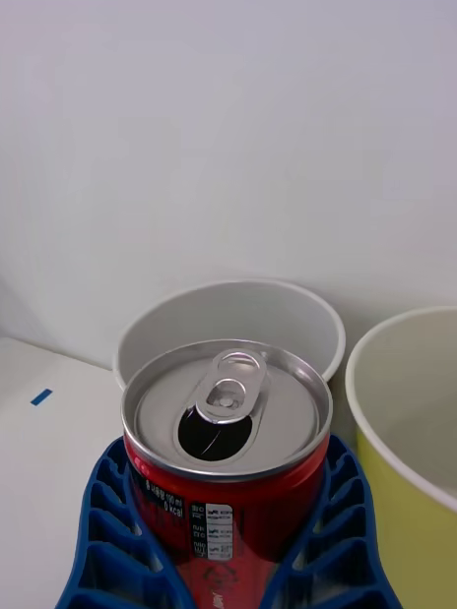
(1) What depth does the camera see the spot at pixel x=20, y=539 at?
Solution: About 44.6 centimetres.
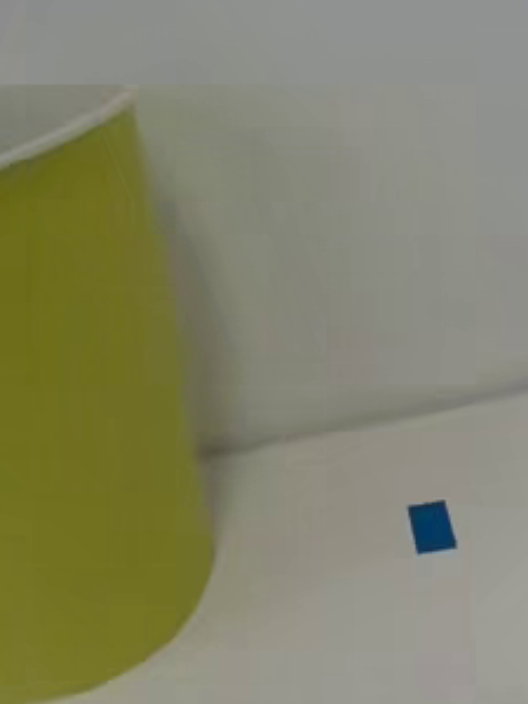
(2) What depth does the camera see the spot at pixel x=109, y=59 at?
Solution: About 45.2 centimetres.
